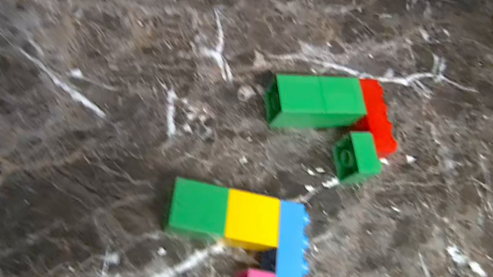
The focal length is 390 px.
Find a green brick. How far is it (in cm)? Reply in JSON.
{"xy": [200, 201], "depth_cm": 27.3}
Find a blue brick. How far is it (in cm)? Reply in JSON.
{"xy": [293, 215], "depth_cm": 28.3}
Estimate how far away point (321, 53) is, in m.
0.39
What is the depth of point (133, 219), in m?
0.29
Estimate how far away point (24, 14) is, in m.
0.33
